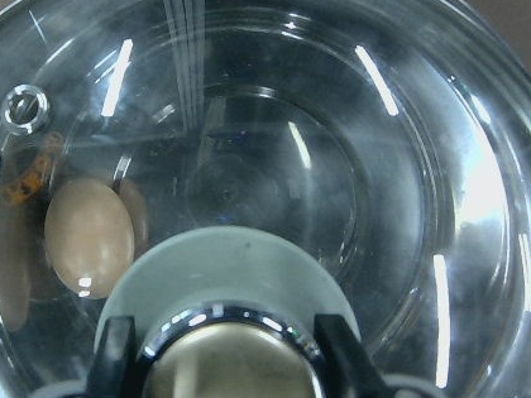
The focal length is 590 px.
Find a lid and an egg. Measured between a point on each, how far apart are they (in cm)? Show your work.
Lid: pixel (273, 78), depth ≈ 28.6 cm
Egg: pixel (89, 224), depth ≈ 27.7 cm
Offset across the image ≈ 11.2 cm
Depth offset = 28.6 - 27.7 = 0.9 cm
Distance = √(offset across the image² + depth offset²) = √(11.2² + 0.9²) = 11.2 cm
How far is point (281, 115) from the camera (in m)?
0.30
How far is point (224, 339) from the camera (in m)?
0.13
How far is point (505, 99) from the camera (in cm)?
19.9
